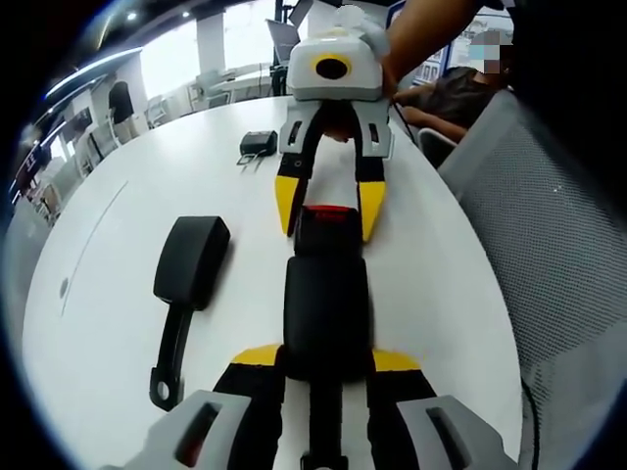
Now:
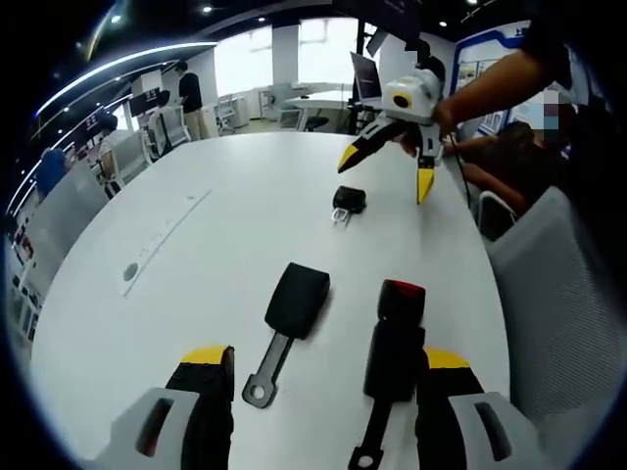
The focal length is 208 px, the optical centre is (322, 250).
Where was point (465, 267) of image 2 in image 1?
[414, 186]
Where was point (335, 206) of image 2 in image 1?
[243, 153]
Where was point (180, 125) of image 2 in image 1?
[112, 139]
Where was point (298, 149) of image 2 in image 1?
[214, 119]
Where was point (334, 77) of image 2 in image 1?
[261, 58]
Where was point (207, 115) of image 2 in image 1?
[137, 121]
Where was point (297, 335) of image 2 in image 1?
[192, 303]
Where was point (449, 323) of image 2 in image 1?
[408, 252]
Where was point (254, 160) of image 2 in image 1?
[170, 140]
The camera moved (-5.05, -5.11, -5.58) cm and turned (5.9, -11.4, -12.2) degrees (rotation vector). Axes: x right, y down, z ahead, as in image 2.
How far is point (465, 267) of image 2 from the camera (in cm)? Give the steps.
In image 1: (414, 186)
Lens distortion: too large to triangulate
Estimated depth ≈ 25.8 cm
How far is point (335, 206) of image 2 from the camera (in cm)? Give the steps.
In image 1: (243, 153)
Lens distortion: too large to triangulate
Estimated depth ≈ 33.6 cm
